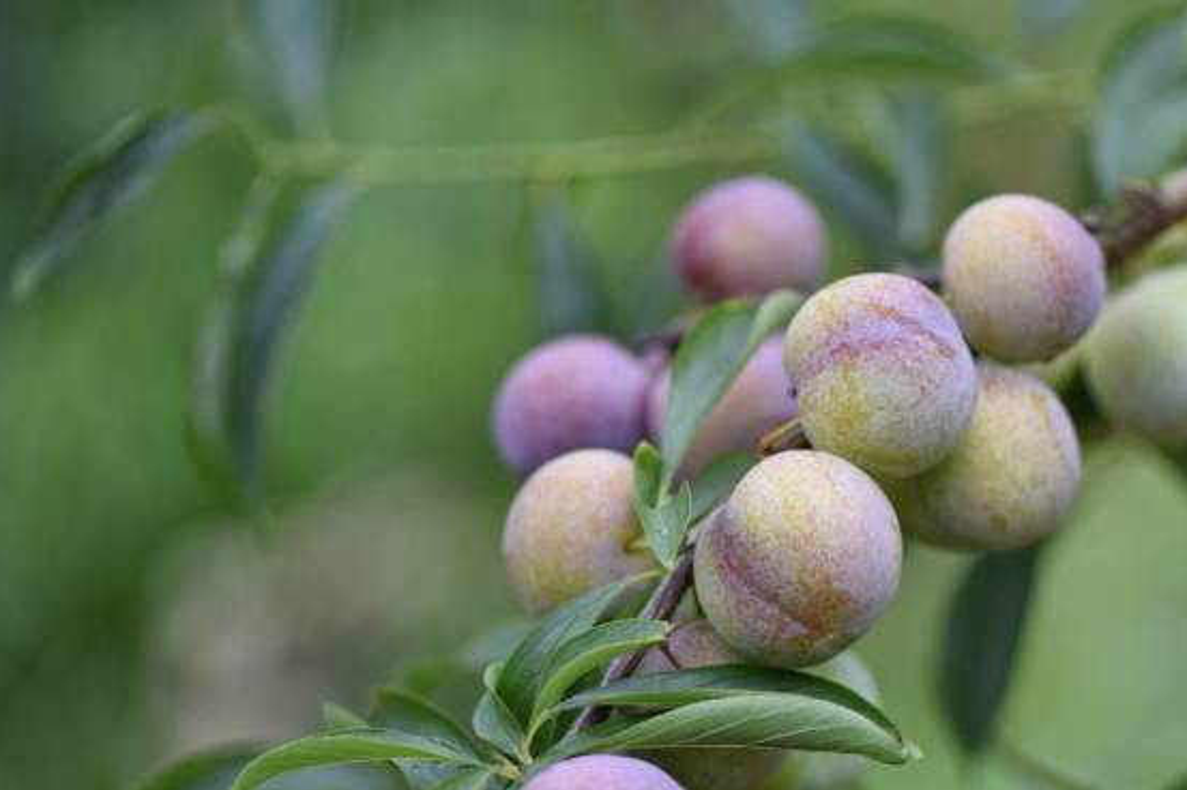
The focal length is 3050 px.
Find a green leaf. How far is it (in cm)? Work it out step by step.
Pixel: (739, 713)
Edges: (563, 705), (915, 748)
Size in pixels = sqrt((915 - 563)^2 + (748 - 705)^2) = 355 px
Physical size: about 6.1 cm
Distance = focal length * physical size / size in pixels = 3050 * 6.1 / 355 = 52.4 cm
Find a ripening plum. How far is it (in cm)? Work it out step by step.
Pixel: (799, 559)
Edges: (737, 651), (859, 471)
Size in pixels = sqrt((859 - 737)^2 + (651 - 471)^2) = 217 px
Physical size: about 3.8 cm
Distance = focal length * physical size / size in pixels = 3050 * 3.8 / 217 = 53.4 cm
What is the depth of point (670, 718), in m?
0.517
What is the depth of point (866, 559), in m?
0.537
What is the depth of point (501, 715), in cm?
54.1
